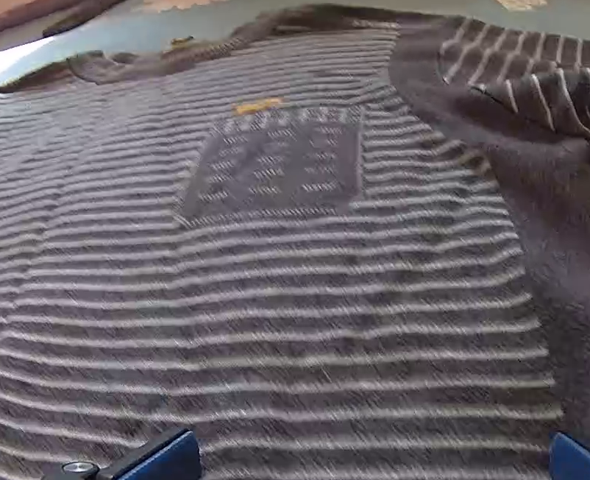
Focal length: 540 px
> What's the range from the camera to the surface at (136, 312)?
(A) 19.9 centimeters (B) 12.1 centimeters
A
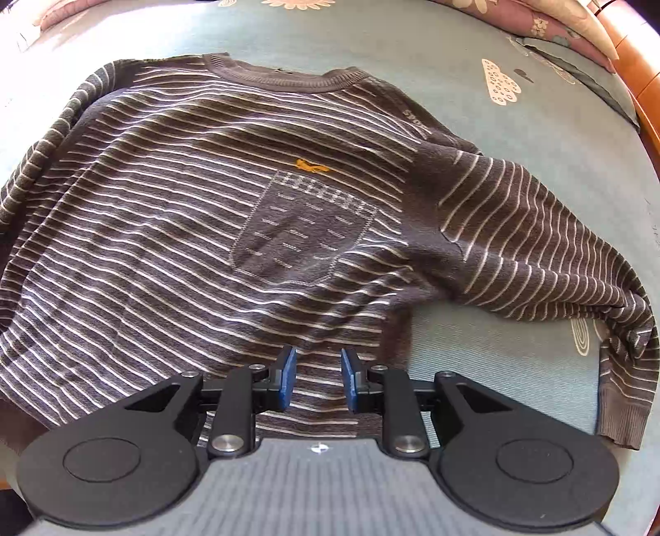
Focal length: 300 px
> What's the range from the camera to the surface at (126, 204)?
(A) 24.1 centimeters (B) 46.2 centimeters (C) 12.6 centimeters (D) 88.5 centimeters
A
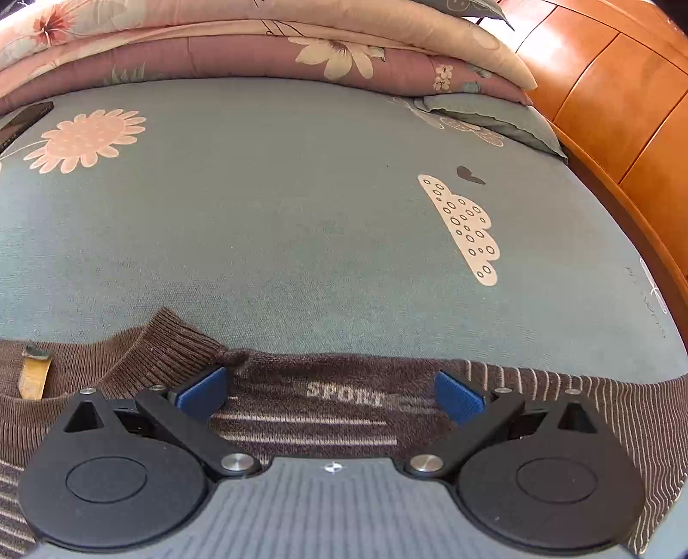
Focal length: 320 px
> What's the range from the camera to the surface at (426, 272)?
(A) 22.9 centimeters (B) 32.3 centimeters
A
